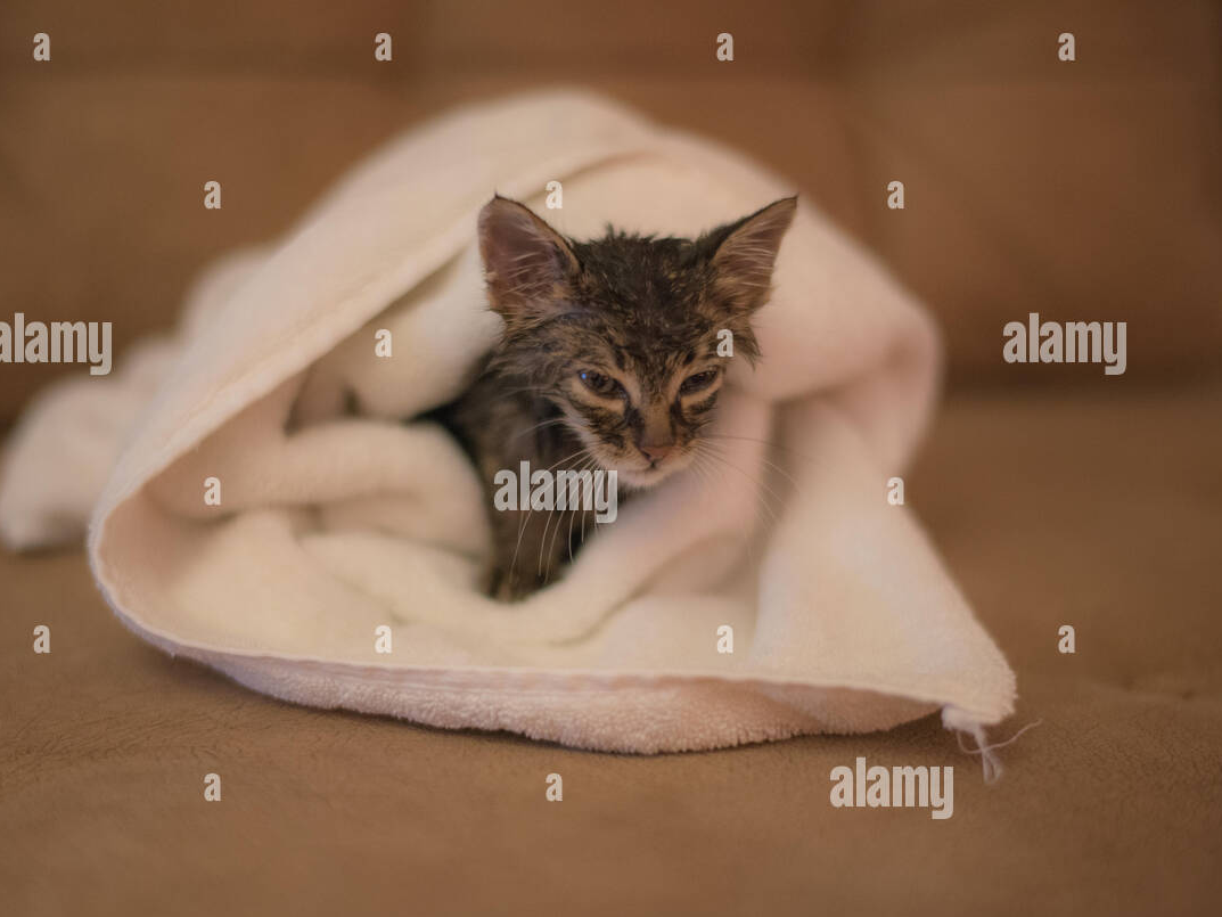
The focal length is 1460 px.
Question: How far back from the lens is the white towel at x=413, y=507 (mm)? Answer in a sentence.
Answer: From the viewpoint of this photo, the white towel at x=413, y=507 is 581 millimetres away.

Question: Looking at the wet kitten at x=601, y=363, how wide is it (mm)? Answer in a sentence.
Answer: The span of the wet kitten at x=601, y=363 from edge to edge is 105 millimetres.

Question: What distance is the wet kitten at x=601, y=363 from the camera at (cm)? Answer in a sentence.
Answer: Looking through the camera, the wet kitten at x=601, y=363 is about 54.0 centimetres away.

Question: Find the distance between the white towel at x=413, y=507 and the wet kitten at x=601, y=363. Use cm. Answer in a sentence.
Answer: The straight-line distance between the white towel at x=413, y=507 and the wet kitten at x=601, y=363 is 9.9 centimetres.

